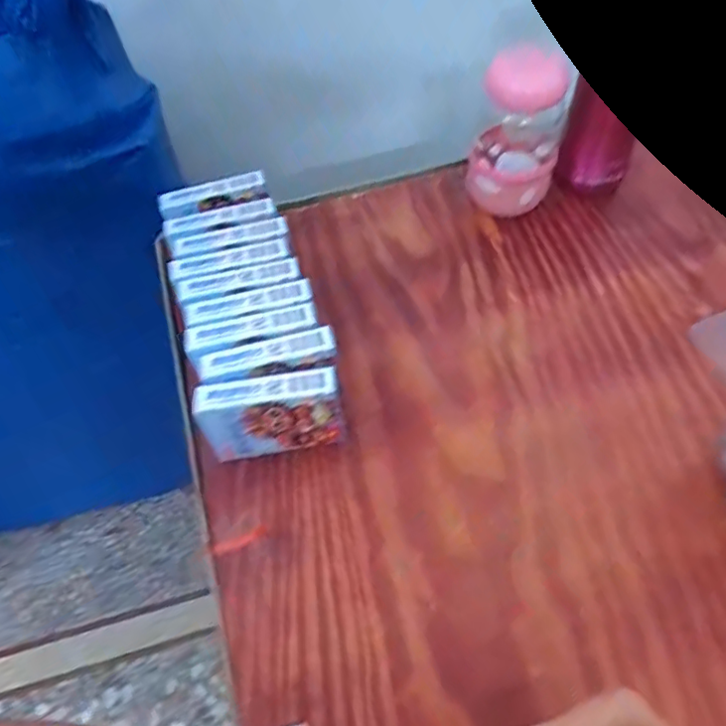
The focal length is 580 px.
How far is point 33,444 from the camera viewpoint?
3.296 feet

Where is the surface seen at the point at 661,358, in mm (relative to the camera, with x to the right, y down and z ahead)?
(231, -4, 453)

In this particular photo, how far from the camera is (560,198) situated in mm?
570

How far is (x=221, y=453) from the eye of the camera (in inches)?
16.40

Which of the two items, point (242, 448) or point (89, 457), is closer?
point (242, 448)

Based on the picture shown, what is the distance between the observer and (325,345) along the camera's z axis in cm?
39.9

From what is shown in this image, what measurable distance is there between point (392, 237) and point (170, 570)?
2.548 feet

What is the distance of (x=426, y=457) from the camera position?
418mm

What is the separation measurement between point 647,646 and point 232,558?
10.07 inches

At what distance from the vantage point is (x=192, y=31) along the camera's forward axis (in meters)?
0.666

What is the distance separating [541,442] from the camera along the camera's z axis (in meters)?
0.413

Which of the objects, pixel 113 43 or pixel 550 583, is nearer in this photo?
pixel 550 583

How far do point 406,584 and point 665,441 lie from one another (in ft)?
0.682

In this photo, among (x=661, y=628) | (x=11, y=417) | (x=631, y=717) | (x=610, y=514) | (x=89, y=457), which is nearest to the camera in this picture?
(x=631, y=717)

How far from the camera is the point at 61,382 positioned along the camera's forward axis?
2.991 ft

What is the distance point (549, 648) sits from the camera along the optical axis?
341mm

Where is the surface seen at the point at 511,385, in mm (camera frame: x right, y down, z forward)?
(112, 17, 441)

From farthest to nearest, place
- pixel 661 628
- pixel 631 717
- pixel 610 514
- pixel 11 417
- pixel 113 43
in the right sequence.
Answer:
pixel 11 417 → pixel 113 43 → pixel 610 514 → pixel 661 628 → pixel 631 717

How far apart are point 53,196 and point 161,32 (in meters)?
0.222

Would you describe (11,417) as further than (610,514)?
Yes

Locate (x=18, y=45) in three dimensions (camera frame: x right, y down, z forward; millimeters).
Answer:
(-227, -209, 380)

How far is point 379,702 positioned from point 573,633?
4.72 inches

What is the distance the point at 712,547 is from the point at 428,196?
14.90 inches
